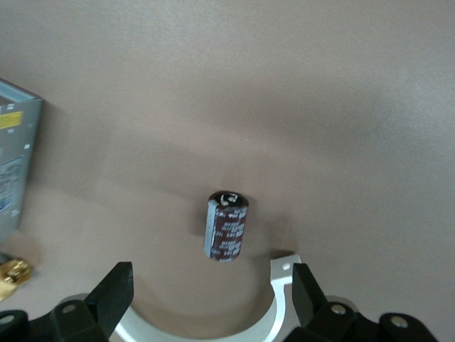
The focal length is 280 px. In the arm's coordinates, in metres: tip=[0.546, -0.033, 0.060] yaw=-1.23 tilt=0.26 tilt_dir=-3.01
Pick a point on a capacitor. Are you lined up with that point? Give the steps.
Capacitor: pixel (228, 206)
Where the gripper would land: (218, 239)
Offset right in the picture: about 0.007 m
Offset up in the picture: about 0.025 m
Picture right, in the arm's axes = (cos(yaw), sin(yaw)) = (cos(-1.23), sin(-1.23)) = (0.334, -0.942)
Picture up, in the arm's axes = (-sin(yaw), cos(yaw)) = (0.942, 0.334)
Move = offset right * picture right + offset up * picture up = 0.007 * (0.334, -0.942) + 0.025 * (0.942, 0.334) = (0.026, 0.002) m
New position = tip + move = (0.546, -0.033) + (0.026, 0.002) = (0.572, -0.031) m
Distance to move = sqrt(0.026^2 + 0.002^2) = 0.026 m
Lined up (within 0.02 m)? 0.026 >= 0.02, so no
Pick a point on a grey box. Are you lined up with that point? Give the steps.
Grey box: pixel (21, 106)
Where the gripper would land: (218, 239)
Offset right in the picture: about -0.131 m
Offset up in the picture: about 0.096 m
Picture right, in the arm's axes = (cos(yaw), sin(yaw)) = (cos(-1.23), sin(-1.23)) = (0.334, -0.942)
Picture up, in the arm's axes = (-sin(yaw), cos(yaw)) = (0.942, 0.334)
Move = offset right * picture right + offset up * picture up = -0.131 * (0.334, -0.942) + 0.096 * (0.942, 0.334) = (0.047, 0.155) m
New position = tip + move = (0.546, -0.033) + (0.047, 0.155) = (0.593, 0.122) m
Distance to move = sqrt(0.047^2 + 0.155^2) = 0.162 m
Lined up (within 0.02 m)? 0.162 >= 0.02, so no
